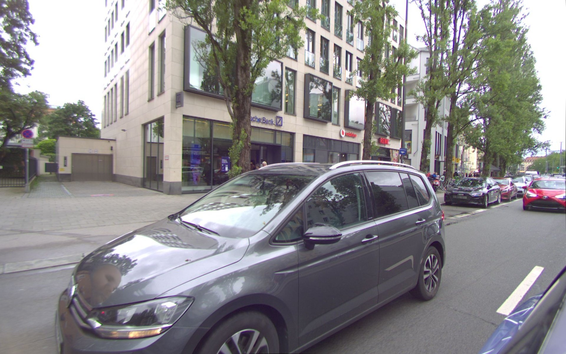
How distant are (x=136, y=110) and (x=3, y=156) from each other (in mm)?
15939

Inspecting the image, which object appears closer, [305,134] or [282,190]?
[282,190]

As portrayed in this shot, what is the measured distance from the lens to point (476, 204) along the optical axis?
14.5 metres

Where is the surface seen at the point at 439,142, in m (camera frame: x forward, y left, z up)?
(47.43, -26.06, 4.82)

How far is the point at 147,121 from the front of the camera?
697 inches

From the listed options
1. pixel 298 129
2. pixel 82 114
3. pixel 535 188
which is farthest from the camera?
pixel 82 114

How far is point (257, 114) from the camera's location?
18344 millimetres

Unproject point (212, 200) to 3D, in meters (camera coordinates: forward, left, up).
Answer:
(3.35, 0.77, -0.30)

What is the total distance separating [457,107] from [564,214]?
16686 millimetres

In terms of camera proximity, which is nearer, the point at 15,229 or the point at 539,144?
the point at 15,229

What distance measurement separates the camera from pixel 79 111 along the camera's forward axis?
236 ft

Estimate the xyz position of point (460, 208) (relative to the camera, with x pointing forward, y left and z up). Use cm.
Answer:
(1322, -817, -150)

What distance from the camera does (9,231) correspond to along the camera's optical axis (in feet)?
20.2

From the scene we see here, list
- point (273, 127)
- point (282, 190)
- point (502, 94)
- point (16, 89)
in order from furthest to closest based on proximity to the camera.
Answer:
point (16, 89)
point (502, 94)
point (273, 127)
point (282, 190)

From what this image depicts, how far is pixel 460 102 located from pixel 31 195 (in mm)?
31208

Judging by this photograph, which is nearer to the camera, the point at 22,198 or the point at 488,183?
the point at 22,198

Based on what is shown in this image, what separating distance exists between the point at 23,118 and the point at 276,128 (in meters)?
25.1

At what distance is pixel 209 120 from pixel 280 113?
5.39 m

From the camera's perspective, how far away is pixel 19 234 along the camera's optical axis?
6.00m

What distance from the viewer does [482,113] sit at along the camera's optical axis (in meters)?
24.3

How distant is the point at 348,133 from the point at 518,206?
13.9m

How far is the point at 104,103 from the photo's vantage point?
99.6ft

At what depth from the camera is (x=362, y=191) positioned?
118 inches
